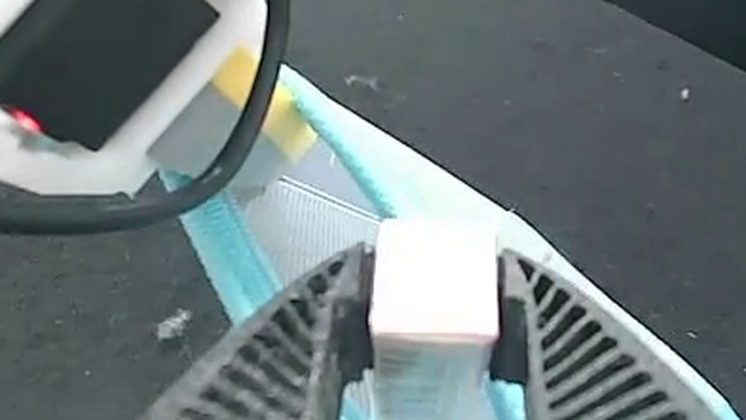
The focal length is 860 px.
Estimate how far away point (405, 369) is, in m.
0.130
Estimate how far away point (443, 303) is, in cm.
12.2
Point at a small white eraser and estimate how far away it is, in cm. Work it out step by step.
Position in the image: (433, 306)
Edge pixels: (373, 342), (494, 342)
Span in the image = 494 - 373 = 121 px
Physical span ≈ 1.7 cm
Distance = focal length × physical span / span in the image = 860 × 1.7 / 121 = 12.1 cm
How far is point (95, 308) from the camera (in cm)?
31.4
